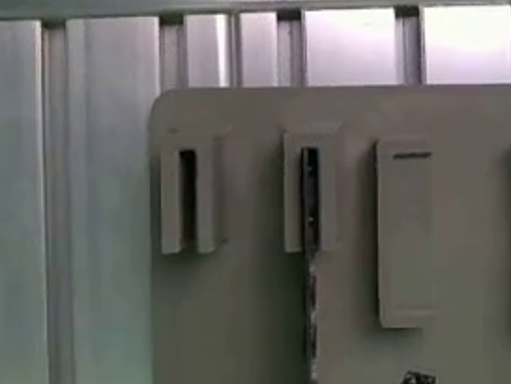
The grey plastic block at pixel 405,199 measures 18 mm across.
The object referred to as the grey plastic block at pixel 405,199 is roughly 58 mm long.
